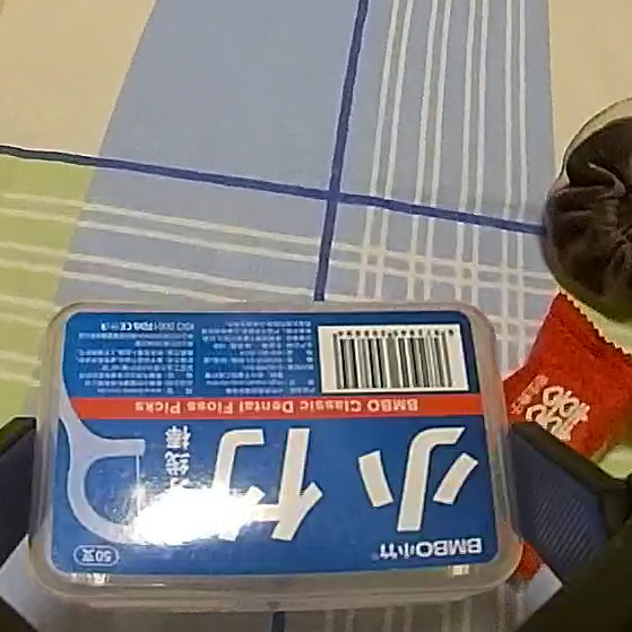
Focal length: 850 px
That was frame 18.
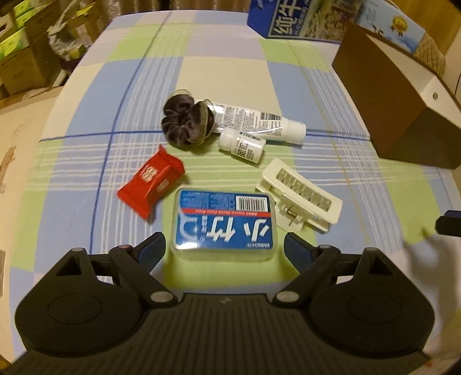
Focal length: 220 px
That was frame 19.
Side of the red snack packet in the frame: left.
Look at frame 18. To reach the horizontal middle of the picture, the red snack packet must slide left.
